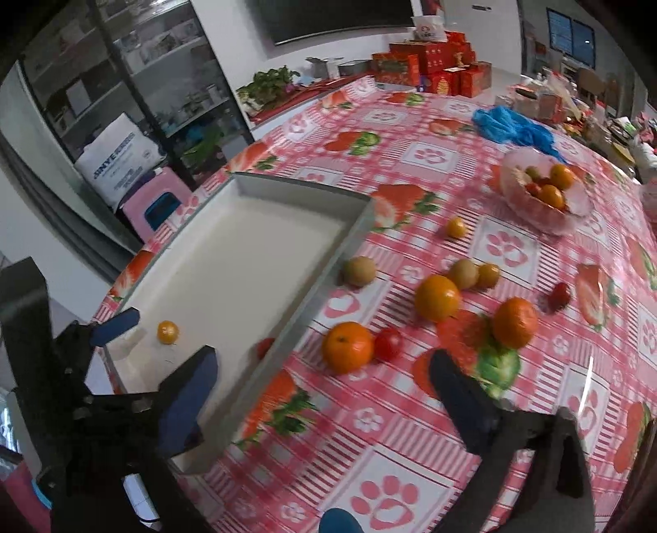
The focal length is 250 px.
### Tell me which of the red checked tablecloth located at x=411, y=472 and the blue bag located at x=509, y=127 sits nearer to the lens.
The red checked tablecloth.

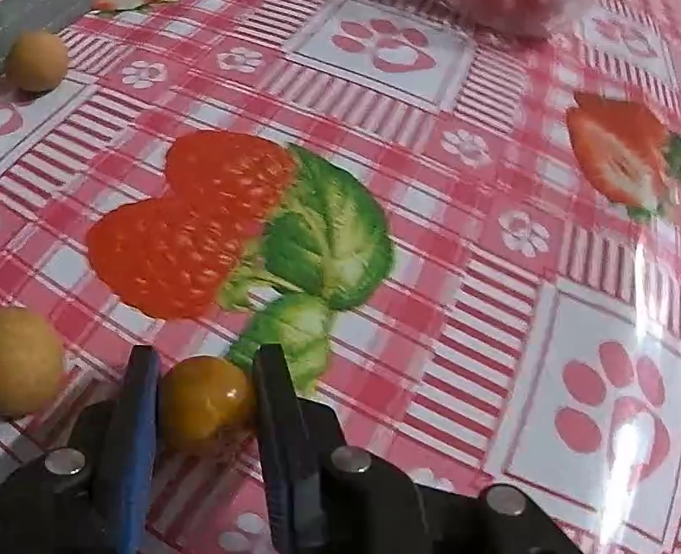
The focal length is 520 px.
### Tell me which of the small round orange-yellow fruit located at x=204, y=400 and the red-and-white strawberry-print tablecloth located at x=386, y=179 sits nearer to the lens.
The small round orange-yellow fruit.

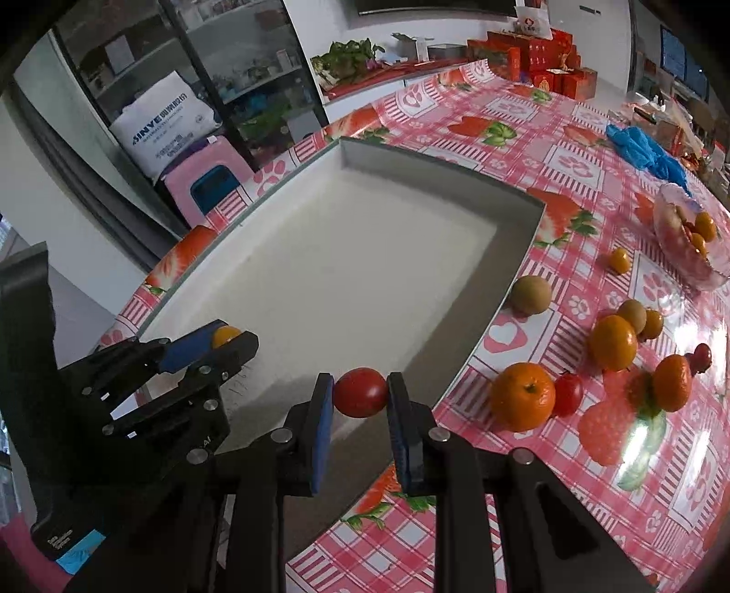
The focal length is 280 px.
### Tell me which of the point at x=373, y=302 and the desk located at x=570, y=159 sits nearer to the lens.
The point at x=373, y=302.

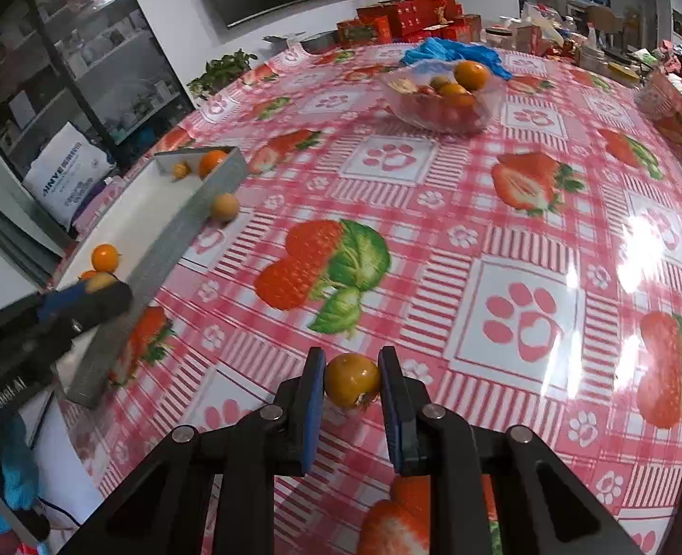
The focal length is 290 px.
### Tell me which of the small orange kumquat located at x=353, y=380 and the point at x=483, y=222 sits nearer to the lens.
The small orange kumquat located at x=353, y=380.

